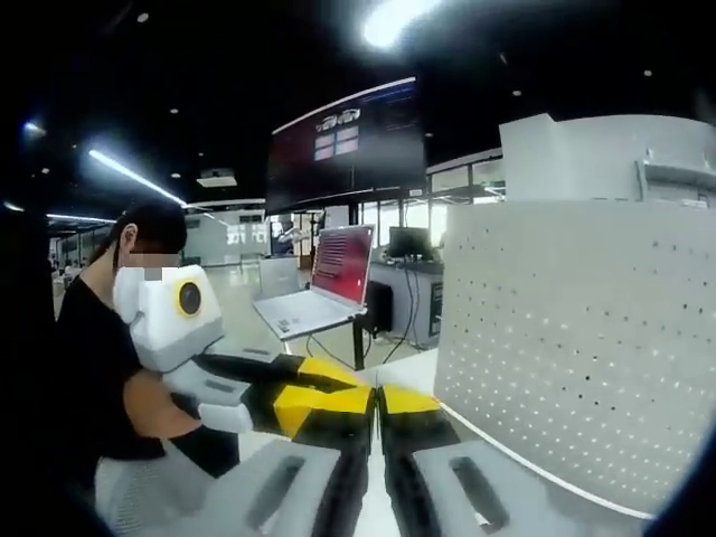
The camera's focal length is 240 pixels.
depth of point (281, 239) about 468.5 cm
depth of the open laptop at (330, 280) about 80.3 cm
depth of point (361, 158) about 57.5 cm
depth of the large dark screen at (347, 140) about 59.1 cm
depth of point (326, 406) about 8.0 cm
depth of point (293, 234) about 470.6 cm
